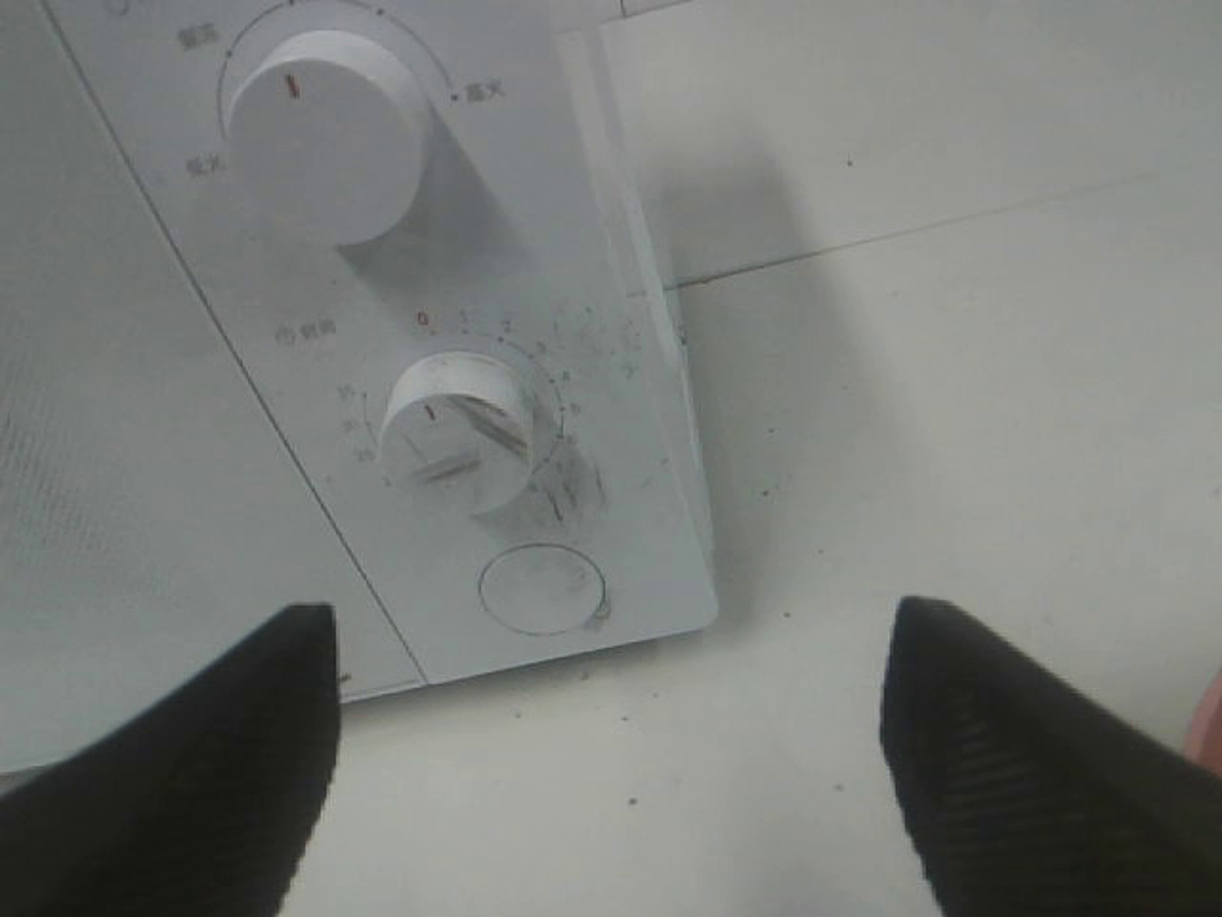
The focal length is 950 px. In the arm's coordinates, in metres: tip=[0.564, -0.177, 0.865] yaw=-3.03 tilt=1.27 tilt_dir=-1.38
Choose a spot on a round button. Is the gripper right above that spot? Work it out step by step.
Round button: pixel (545, 589)
Going straight down, the gripper lands: below the picture
Error right in the picture ≈ -0.042 m
Error up in the picture ≈ 0.109 m
Picture right, in the arm's axes = (cos(yaw), sin(yaw)) = (cos(-3.03), sin(-3.03)) = (-0.994, -0.111)
Picture up, in the arm's axes = (-sin(yaw), cos(yaw)) = (0.111, -0.994)
Move = error right · picture right + error up · picture up = -0.042 · (-0.994, -0.111) + 0.109 · (0.111, -0.994) = (0.054, -0.104) m
Goal = tip + move = (0.564, -0.177) + (0.054, -0.104) = (0.618, -0.281) m
Length of the move = √(0.054² + (-0.104)²) = 0.117 m
Lined up (within 0.02 m)? 0.117 ≥ 0.02, so no
